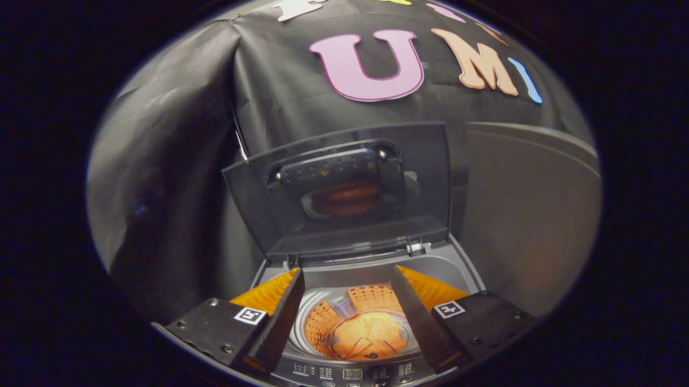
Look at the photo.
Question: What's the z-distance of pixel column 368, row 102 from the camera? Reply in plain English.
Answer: Seen from the camera, pixel column 368, row 102 lies at a depth of 391 mm.

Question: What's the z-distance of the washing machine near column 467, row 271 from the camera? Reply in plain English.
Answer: Seen from the camera, the washing machine near column 467, row 271 lies at a depth of 192 mm.

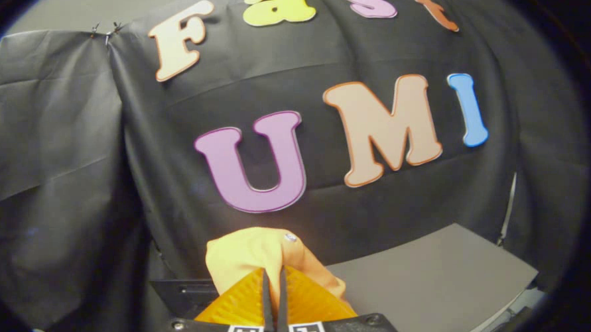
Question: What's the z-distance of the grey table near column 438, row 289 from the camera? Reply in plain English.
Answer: Seen from the camera, the grey table near column 438, row 289 lies at a depth of 342 mm.

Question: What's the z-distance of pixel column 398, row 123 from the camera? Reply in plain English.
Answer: Seen from the camera, pixel column 398, row 123 lies at a depth of 544 mm.

